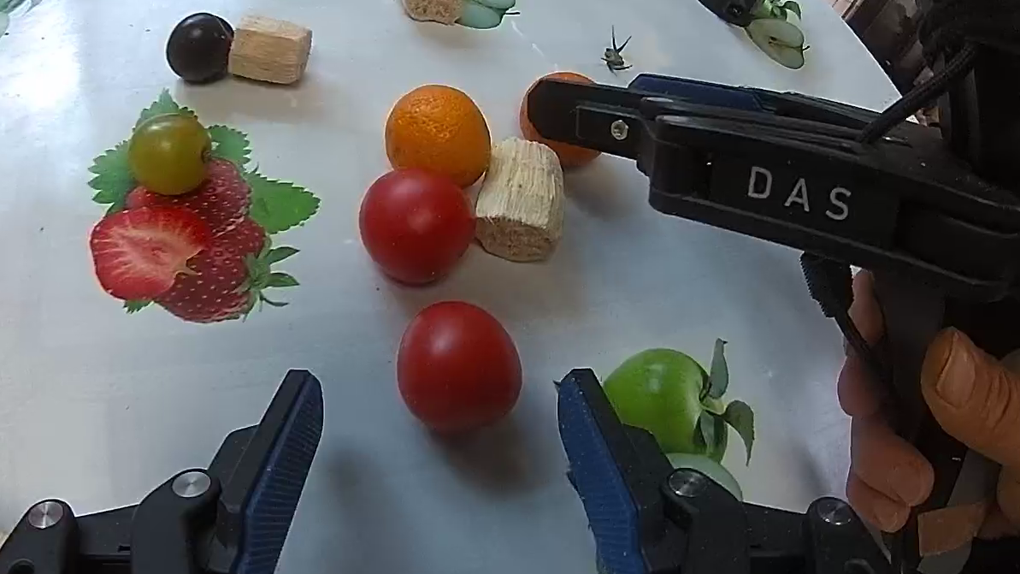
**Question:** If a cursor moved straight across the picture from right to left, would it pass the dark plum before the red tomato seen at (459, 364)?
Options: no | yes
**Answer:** no

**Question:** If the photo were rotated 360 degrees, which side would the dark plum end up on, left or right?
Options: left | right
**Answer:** left

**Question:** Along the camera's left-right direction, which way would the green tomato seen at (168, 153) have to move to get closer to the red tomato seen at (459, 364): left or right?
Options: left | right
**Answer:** right

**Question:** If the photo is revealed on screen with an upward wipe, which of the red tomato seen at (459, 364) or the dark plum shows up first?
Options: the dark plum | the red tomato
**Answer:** the red tomato

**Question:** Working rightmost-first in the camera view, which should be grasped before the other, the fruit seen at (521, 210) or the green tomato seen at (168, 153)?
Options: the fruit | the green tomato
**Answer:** the fruit

